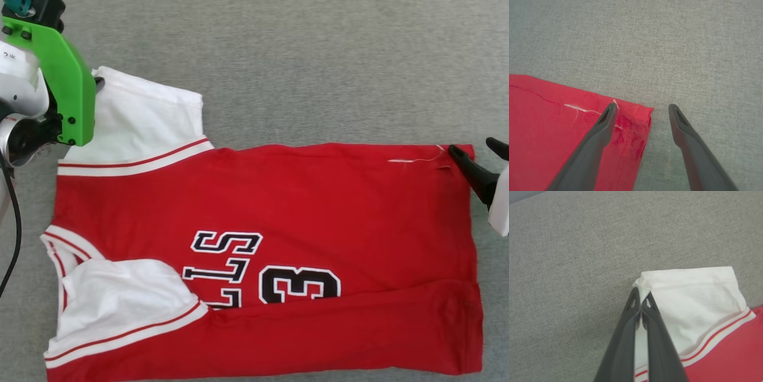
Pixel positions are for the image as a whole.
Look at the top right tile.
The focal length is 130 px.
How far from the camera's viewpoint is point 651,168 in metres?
0.117

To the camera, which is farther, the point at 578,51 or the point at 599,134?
the point at 578,51

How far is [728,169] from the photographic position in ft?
0.357

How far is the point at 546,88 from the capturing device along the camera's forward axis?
5.63 inches

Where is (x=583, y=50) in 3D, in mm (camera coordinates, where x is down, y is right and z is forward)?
(-52, -61, 151)

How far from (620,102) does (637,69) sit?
39 mm

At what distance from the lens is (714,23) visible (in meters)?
0.140

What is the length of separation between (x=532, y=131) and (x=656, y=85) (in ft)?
0.450

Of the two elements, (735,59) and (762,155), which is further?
(735,59)

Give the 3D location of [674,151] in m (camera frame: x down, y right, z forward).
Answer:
(0.050, 0.035, 0.117)

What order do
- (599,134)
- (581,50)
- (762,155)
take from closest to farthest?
(599,134)
(762,155)
(581,50)

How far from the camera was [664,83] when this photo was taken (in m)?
0.130

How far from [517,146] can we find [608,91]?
0.362ft

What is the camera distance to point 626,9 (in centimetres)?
15.8

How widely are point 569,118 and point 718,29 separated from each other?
0.604 ft

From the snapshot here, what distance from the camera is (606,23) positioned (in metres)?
0.156

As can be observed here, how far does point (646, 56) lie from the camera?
5.48 inches
